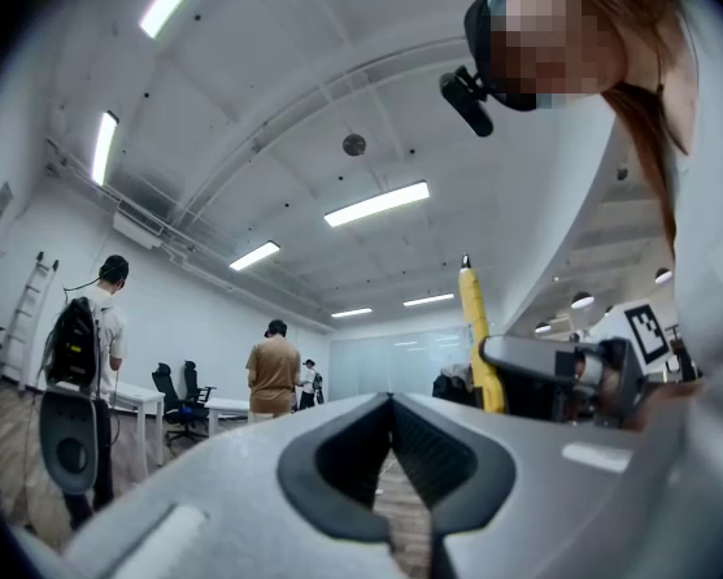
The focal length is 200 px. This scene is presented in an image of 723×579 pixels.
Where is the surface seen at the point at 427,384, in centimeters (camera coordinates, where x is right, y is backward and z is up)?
(155.9, -420.4, -228.9)

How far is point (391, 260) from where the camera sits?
416.1 cm

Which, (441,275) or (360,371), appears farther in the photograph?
(360,371)

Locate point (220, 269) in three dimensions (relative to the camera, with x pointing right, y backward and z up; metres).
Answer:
(-2.704, -3.361, 0.404)

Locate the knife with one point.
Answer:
(473, 316)

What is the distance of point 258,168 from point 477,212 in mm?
3254

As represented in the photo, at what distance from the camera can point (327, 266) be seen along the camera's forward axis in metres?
4.305

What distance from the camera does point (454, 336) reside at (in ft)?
14.483

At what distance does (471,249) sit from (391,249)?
1.704 m

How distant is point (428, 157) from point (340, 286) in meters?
3.736

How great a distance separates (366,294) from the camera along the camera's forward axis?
200.69 inches

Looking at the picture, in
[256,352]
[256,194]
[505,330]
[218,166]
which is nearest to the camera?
[256,352]

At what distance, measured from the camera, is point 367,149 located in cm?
204.1

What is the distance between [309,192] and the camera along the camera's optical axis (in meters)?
2.569

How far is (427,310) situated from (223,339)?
4.689 m

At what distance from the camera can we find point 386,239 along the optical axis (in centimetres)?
352.9

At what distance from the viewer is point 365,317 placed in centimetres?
542.9

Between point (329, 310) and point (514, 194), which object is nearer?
point (514, 194)
